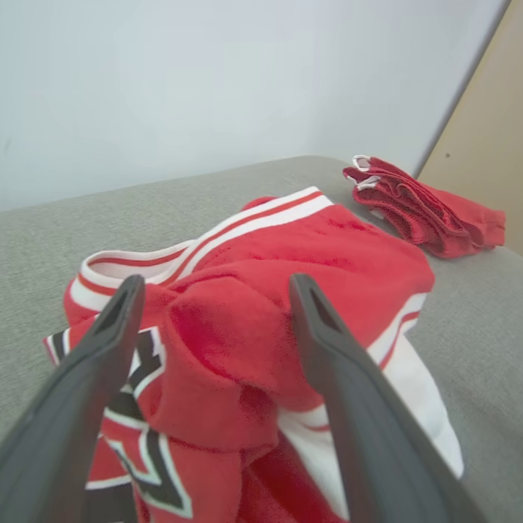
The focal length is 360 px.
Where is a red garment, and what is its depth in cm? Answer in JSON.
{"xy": [439, 220], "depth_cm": 34.1}
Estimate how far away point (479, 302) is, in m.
0.32
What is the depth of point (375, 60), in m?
0.72
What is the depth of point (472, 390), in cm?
23.7
